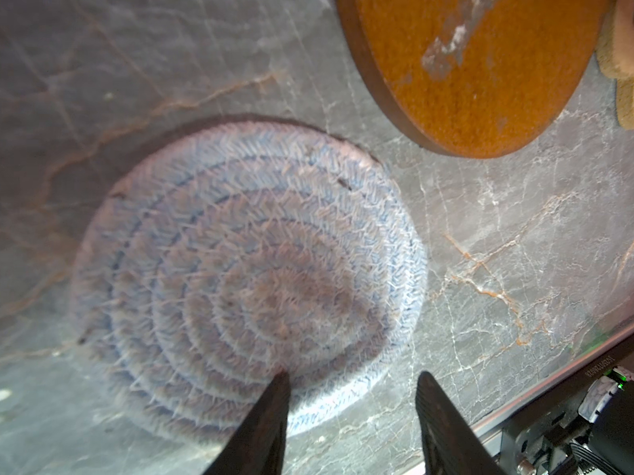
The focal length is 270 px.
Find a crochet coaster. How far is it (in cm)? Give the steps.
Location: (247, 279)
Endpoints: (179, 138), (308, 429)
Size in the image = sqrt((308 - 179)^2 + (429 - 138)^2) = 318 px
Actual size ≈ 11.1 cm
Depth = focal length * actual size / size in the image = 270 * 11.1 / 318 = 9.4 cm
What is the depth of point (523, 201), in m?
0.130
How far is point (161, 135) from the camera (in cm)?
6.7
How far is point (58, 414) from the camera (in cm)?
7.5
